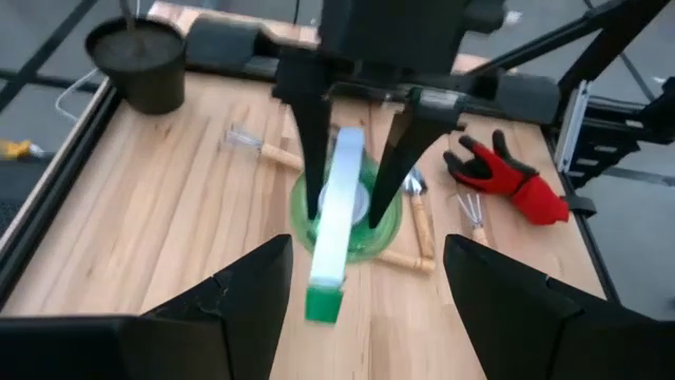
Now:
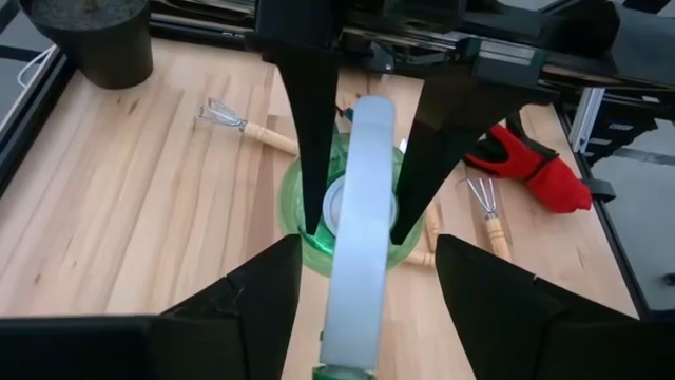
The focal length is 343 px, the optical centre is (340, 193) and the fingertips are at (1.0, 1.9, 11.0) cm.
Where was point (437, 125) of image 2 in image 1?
[395, 145]
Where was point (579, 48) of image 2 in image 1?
[485, 94]
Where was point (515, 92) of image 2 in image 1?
[440, 124]
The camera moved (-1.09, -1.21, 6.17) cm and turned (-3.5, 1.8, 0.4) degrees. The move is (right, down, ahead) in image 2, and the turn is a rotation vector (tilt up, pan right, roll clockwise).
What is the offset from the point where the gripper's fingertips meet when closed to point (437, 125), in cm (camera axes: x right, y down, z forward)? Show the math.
Match in image 1: (395, 145)
Lens distortion: small
Corrected for the turn = (395, 145) rotated by (3.5, -1.8, -0.4) degrees = (384, 123)
Parallax in x = 384 - 437 = -53 px
Pixels from centre = 384 - 340 = 44 px
Depth = (focal length * move right - pixels from centre * move ahead) / parallax = (343 * (-1.09) - 44 * 6.17) / (-53) = (-373.87 - 271.48) / (-53) = -645.35 / (-53) = 12.2 cm
Right of the camera = (x - centre x) * depth / focal length = (437 - 340) * 12.2 / 343 = 3.5 cm
Down from the camera = (y - centre y) * depth / focal length = (125 - 193) * 12.2 / 343 = -2.4 cm
From the fingertips = (right, down, depth) - fingertips = (3.5, -2.4, 12.2) - (1.0, 1.9, 11.0) = (2.5, -4.3, 1.2) cm
Between the fingers? no
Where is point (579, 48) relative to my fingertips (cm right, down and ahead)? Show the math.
Match in image 1: (485, 94)
Lens distortion: small
Corrected for the turn = (485, 94) rotated by (3.5, -1.8, -0.4) degrees = (474, 71)
Parallax in x = 474 - 579 = -105 px
Pixels from centre = 474 - 340 = 134 px
Depth = (focal length * move right - pixels from centre * move ahead) / parallax = (343 * (-1.09) - 134 * 6.17) / (-105) = (-373.87 - 826.78) / (-105) = -1200.65 / (-105) = 11.4 cm
Right of the camera ≈ 8.1 cm
Down from the camera ≈ -4.9 cm
From the fingertips = (right, down, depth) - fingertips = (8.1, -4.9, 11.4) - (1.0, 1.9, 11.0) = (7.1, -6.8, 0.4) cm
Between the fingers? no
